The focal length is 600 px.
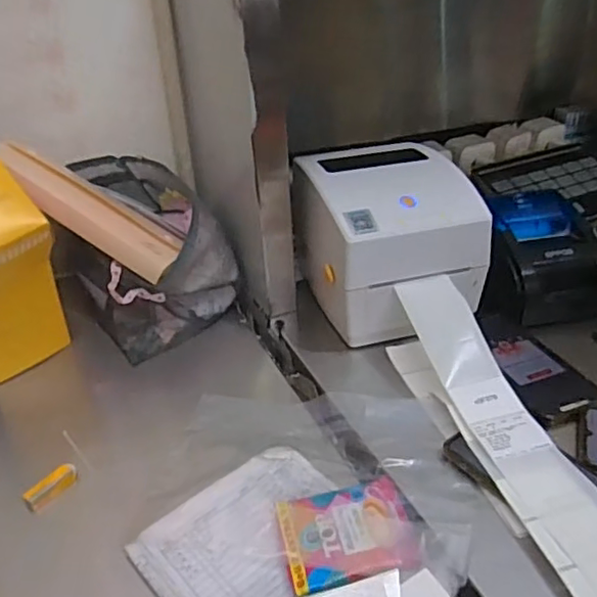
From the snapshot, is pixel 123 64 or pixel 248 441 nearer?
pixel 248 441

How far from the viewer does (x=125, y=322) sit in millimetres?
767

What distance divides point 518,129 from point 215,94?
585mm

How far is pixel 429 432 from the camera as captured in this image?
56.9cm

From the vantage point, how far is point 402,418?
0.589m

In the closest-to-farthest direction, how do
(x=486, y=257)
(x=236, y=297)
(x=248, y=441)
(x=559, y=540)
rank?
(x=559, y=540) → (x=248, y=441) → (x=486, y=257) → (x=236, y=297)

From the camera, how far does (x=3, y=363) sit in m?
0.702

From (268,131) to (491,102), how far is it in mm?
1634

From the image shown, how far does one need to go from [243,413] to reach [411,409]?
17.6cm

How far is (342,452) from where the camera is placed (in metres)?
0.583

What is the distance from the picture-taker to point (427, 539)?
1.528 ft

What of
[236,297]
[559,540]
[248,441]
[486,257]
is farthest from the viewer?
[236,297]

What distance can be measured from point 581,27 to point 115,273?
1351 mm

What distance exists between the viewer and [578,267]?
698 millimetres

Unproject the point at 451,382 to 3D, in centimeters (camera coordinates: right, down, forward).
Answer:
(14.7, 8.1, 57.8)

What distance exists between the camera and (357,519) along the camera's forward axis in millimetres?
491

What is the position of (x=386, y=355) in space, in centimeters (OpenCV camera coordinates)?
(10.0, 6.4, 67.5)

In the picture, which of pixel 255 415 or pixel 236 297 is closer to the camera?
pixel 255 415

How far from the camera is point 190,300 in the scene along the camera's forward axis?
2.519ft

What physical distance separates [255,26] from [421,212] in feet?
0.822

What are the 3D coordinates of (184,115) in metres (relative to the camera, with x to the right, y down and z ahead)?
(-0.166, -0.267, 0.872)

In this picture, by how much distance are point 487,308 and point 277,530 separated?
357mm
